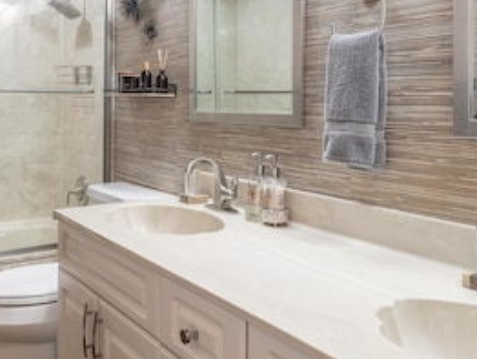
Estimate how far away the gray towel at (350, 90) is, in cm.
138.5
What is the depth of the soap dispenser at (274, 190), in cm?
162.2
